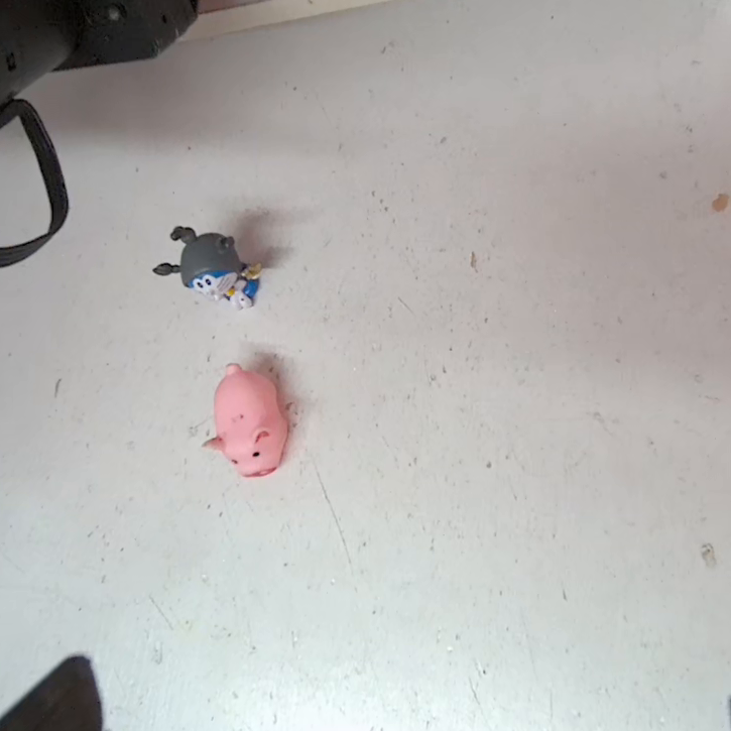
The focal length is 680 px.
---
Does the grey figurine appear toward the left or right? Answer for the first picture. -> left
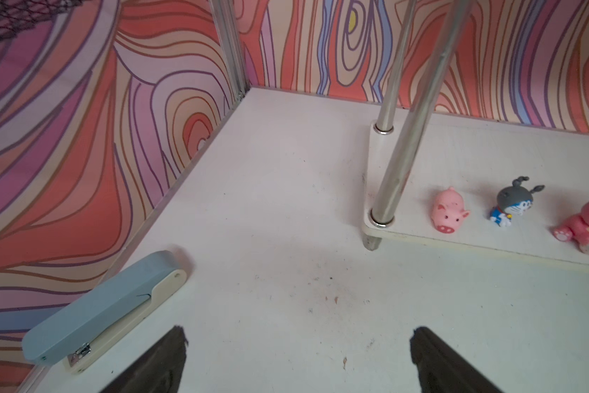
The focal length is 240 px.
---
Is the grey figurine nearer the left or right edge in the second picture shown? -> right
